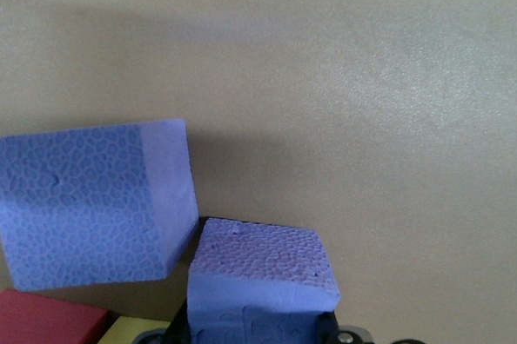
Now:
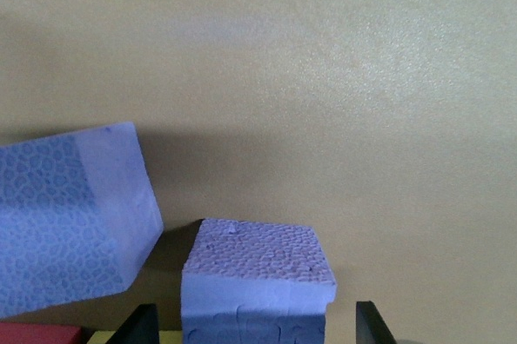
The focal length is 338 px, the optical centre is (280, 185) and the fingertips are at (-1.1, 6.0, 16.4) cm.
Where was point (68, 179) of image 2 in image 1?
[128, 166]
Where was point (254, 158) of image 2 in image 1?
[294, 166]
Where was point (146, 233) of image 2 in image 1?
[185, 226]
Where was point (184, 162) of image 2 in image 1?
[227, 163]
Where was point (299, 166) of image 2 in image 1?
[337, 179]
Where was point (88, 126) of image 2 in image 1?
[142, 119]
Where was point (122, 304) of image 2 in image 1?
[148, 293]
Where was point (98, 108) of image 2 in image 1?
[155, 104]
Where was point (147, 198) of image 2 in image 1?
[188, 193]
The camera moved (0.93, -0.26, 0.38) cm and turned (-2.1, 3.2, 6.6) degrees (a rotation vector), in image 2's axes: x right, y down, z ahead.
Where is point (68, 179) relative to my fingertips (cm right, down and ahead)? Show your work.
Match in image 1: (128, 166)
Lens distortion: small
With the camera's turn undone = (128, 166) rotated by (2.1, -3.2, -6.6) degrees = (102, 172)
Shift in x = 102 − 68 = 34 px
Pixels from centre = 102 − 280 = -178 px
Depth = (focal length × move right − pixels from centre × move ahead) / shift = (338 × 0.93 − (-178) × 0.38) / 34 = (314.34 − (-67.64)) / 34 = 381.98 / 34 = 11.2 cm
Right of the camera = (x − centre x) × depth / focal length = (68 − 280) × 11.2 / 338 = -7.0 cm
Down from the camera = (y − centre y) × depth / focal length = (179 − 185) × 11.2 / 338 = -0.2 cm
From the fingertips = (right, down, depth) − fingertips = (-7.0, -0.2, 11.2) − (-1.1, 6.0, 16.4) = (-5.9, -6.2, -5.2) cm
Is that point where the fingertips would close? no
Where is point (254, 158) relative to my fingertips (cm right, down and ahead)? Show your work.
Match in image 1: (294, 166)
Lens distortion: small
With the camera's turn undone = (294, 166) rotated by (2.1, -3.2, -6.6) degrees = (272, 153)
Shift in x = 272 − 254 = 18 px
Pixels from centre = 272 − 280 = -8 px
Depth = (focal length × move right − pixels from centre × move ahead) / shift = (338 × 0.93 − (-8) × 0.38) / 18 = (314.34 − (-3.04)) / 18 = 317.38 / 18 = 17.6 cm
Right of the camera = (x − centre x) × depth / focal length = (254 − 280) × 17.6 / 338 = -1.4 cm
Down from the camera = (y − centre y) × depth / focal length = (158 − 185) × 17.6 / 338 = -1.4 cm
From the fingertips = (right, down, depth) − fingertips = (-1.4, -1.4, 17.6) − (-1.1, 6.0, 16.4) = (-0.3, -7.4, 1.2) cm
Is that point where the fingertips would close? no
